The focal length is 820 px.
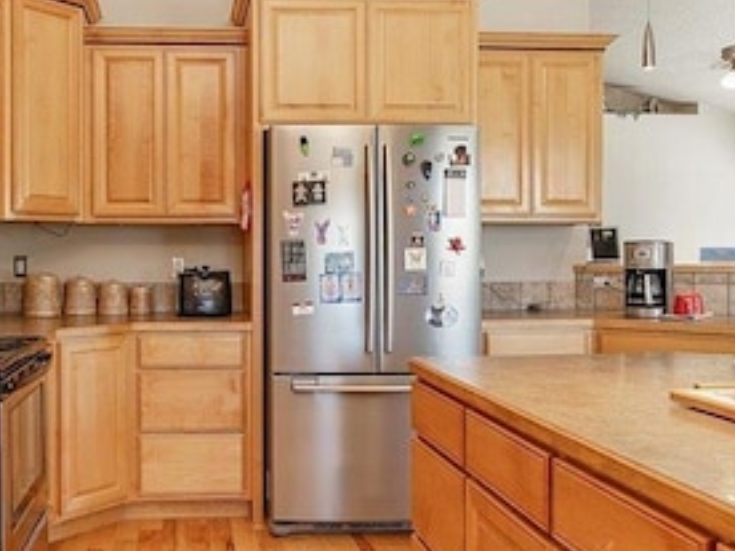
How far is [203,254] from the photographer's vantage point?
4.20 m

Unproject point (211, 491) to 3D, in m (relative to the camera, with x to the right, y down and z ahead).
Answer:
(-0.70, 0.95, 3.64)

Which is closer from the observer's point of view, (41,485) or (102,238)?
(41,485)

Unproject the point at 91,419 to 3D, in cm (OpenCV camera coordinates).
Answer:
(-117, 61, 339)

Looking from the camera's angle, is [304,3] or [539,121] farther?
[539,121]

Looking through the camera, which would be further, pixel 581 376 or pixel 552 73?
pixel 552 73

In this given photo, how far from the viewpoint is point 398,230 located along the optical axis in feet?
11.7

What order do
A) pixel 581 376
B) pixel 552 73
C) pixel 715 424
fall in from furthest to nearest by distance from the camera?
pixel 552 73
pixel 581 376
pixel 715 424

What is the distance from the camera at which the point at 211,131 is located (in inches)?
153

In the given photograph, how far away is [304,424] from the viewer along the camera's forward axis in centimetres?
357

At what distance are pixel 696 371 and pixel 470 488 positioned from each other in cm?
69

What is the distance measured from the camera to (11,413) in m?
2.31

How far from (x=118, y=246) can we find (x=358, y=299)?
1357 millimetres

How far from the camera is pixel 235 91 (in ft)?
12.8

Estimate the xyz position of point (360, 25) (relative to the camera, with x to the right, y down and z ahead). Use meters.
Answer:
(-0.04, -1.10, 3.59)

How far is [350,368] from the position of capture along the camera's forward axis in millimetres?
3579

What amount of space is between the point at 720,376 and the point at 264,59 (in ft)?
7.16

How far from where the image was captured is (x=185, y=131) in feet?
12.6

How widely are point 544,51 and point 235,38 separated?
5.21 ft

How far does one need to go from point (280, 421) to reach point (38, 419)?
114 cm

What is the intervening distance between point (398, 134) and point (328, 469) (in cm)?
146

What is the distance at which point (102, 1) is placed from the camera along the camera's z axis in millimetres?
4080

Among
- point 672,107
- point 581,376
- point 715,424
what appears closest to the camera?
point 715,424
